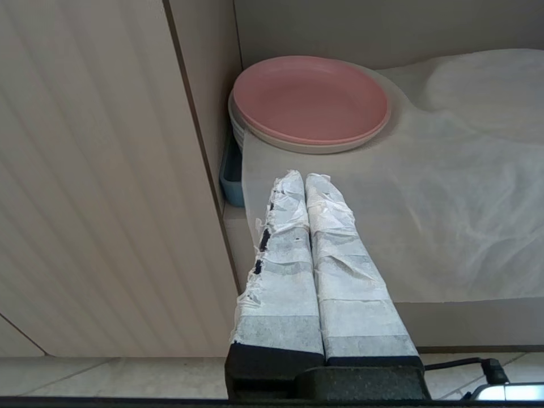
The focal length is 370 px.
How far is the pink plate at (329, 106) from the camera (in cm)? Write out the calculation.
True size ~ 19.3 cm
Opposite edges: (231, 94), (390, 115)
Size in the image = sqrt((390 - 231)**2 + (115 - 94)**2) = 160 px
Distance from the camera = focal length * true size / size in the image = 370 * 19.3 / 160 = 44.6 cm
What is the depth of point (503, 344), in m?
0.65
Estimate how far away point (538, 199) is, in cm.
40.8
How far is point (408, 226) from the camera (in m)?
0.42
